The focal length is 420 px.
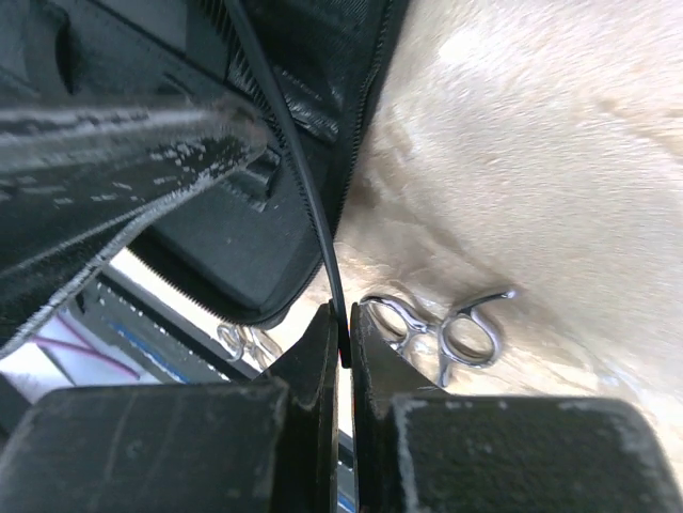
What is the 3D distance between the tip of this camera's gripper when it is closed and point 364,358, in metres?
0.056

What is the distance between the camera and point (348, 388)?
0.227 meters

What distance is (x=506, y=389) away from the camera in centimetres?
16.2

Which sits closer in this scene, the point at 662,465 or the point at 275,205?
the point at 662,465

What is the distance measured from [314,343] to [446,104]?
0.232 feet

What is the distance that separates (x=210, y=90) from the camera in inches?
5.49

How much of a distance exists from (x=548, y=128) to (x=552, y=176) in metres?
0.012

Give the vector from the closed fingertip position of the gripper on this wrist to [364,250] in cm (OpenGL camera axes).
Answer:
(0.7, 2.3, -1.1)

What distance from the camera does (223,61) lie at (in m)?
0.132

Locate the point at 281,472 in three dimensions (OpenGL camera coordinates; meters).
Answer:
(-0.006, -0.019, -0.039)

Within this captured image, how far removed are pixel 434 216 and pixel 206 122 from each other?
88 mm

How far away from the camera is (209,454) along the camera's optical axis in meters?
0.031

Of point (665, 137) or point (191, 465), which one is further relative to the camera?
point (665, 137)

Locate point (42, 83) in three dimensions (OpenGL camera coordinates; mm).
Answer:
(-132, 76, -177)

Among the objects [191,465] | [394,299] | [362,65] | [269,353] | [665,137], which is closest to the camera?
[191,465]

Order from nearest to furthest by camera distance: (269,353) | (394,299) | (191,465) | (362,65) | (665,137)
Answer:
(191,465), (665,137), (362,65), (394,299), (269,353)

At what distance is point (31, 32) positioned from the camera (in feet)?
0.550

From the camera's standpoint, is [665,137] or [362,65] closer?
[665,137]

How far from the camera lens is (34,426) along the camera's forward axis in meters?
0.032

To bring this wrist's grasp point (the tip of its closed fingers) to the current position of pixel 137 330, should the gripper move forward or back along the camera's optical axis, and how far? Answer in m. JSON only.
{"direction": "forward", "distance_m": 0.225}

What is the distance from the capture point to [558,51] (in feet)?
0.296

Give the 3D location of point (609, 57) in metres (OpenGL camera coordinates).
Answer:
(0.054, 0.043, -0.086)

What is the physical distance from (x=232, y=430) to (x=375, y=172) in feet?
0.372

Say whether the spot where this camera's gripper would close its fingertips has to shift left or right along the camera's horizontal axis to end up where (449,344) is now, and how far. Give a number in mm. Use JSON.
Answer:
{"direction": "right", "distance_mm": 40}

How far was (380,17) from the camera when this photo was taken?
0.328ft

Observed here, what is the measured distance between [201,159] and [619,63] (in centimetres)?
8.5

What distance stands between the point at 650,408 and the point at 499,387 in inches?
1.91
